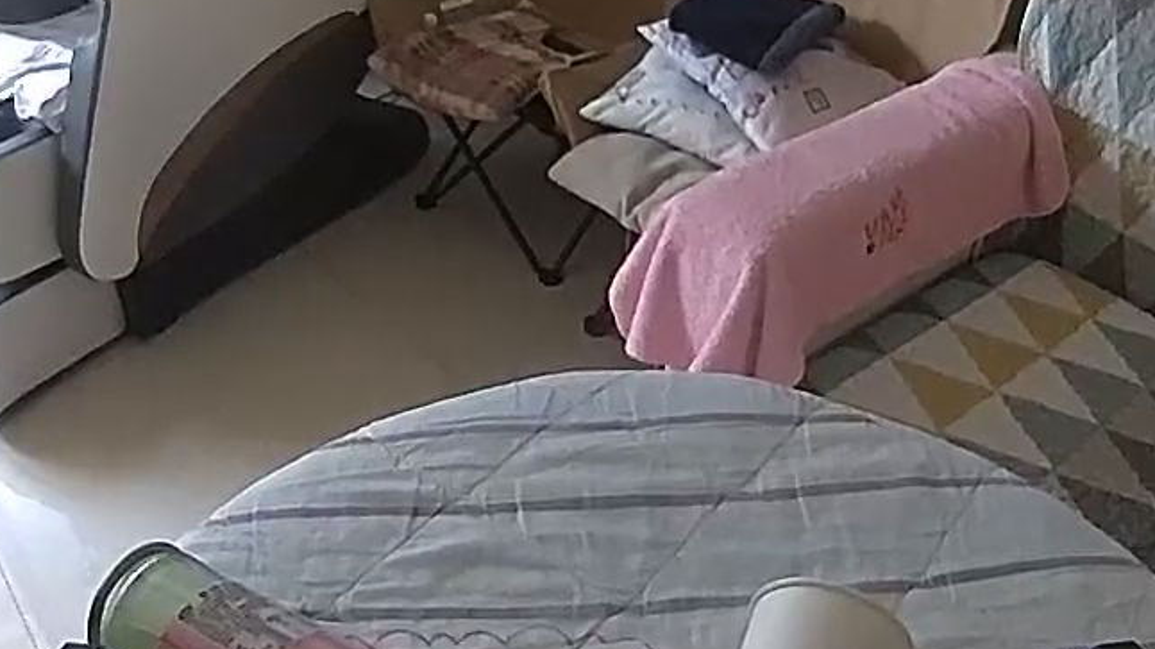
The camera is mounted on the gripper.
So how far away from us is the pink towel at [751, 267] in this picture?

105.7 centimeters

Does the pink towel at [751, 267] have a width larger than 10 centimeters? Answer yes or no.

Yes

